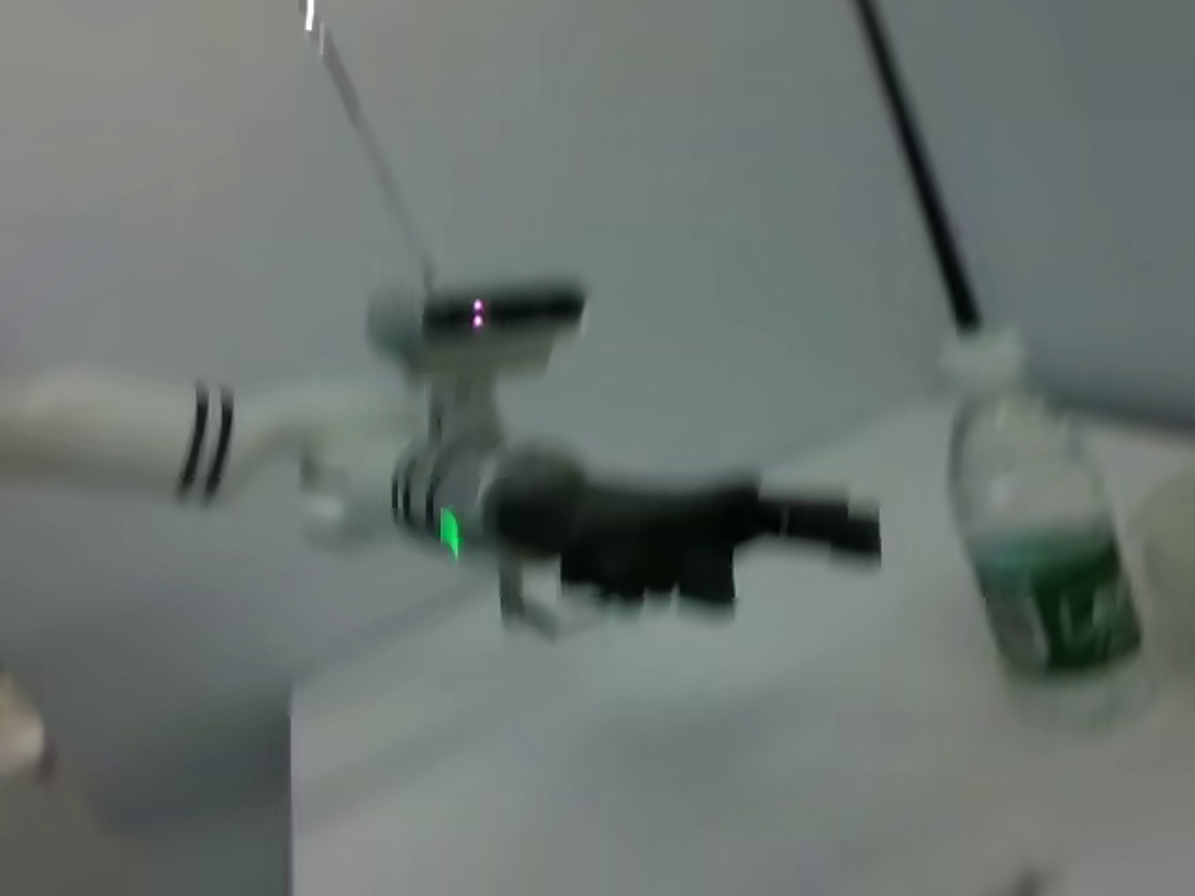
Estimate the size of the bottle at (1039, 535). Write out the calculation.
Physical span ≈ 17.1 cm
Edges: (977, 334), (1098, 725)
Apparent span = √((1098 - 977)² + (725 - 334)²) = 409 px
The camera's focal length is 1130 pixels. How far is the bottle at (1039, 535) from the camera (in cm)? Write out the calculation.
Distance from the camera = focal length × physical span / apparent span = 1130 × 17.1 / 409 = 47.2 cm
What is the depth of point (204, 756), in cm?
83.8
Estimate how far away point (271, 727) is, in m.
0.851
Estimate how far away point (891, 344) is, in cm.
96.3
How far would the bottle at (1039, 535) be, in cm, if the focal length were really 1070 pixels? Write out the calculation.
Distance from the camera = focal length × physical span / apparent span = 1070 × 17.1 / 409 = 44.7 cm
